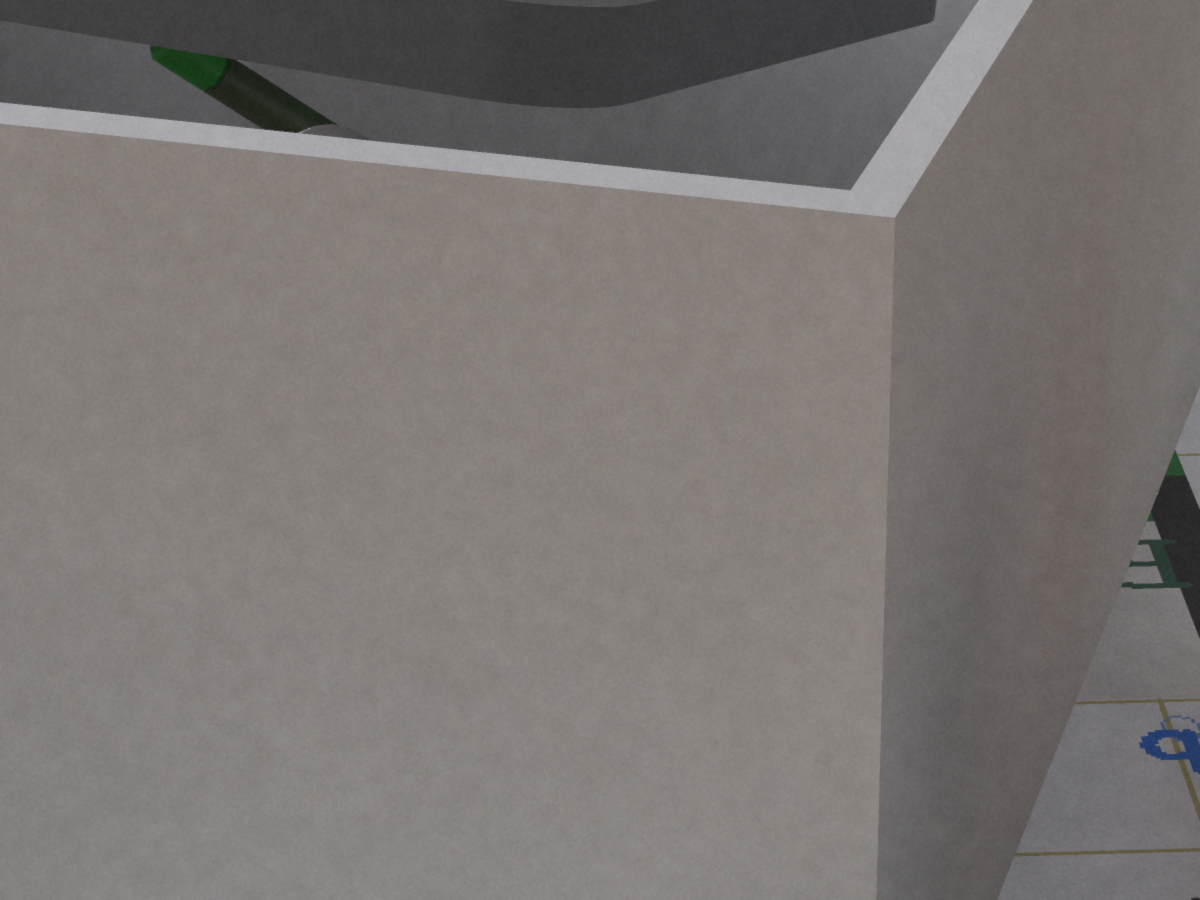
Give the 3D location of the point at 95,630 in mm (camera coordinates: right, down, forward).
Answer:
(-78, 28, 578)

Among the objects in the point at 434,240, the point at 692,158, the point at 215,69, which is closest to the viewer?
the point at 434,240

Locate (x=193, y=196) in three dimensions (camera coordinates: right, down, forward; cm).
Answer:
(-5.9, -3.7, 54.1)

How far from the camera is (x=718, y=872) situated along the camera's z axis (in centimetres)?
56.2

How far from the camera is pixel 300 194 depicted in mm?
535

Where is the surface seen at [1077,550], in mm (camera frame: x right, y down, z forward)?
(91, 19, 711)

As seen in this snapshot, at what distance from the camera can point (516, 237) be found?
1.731ft

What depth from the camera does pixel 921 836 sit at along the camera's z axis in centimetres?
58.6

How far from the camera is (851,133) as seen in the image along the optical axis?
91.1 cm

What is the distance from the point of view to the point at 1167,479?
82.3 centimetres

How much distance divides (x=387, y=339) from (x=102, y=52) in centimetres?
34.2

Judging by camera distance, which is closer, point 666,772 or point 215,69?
point 666,772

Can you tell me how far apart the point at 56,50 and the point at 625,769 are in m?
0.336

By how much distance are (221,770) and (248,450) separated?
0.057m

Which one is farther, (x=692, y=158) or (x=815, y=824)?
(x=692, y=158)

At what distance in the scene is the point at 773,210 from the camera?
514mm

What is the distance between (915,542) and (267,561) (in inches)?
3.85

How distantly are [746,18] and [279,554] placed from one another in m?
0.168

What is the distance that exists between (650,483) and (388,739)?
65 millimetres

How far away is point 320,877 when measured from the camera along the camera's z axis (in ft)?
1.920

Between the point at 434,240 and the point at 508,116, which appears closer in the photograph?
the point at 434,240

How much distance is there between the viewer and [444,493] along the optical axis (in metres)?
0.549

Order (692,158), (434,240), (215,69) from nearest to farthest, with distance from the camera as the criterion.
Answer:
1. (434,240)
2. (215,69)
3. (692,158)
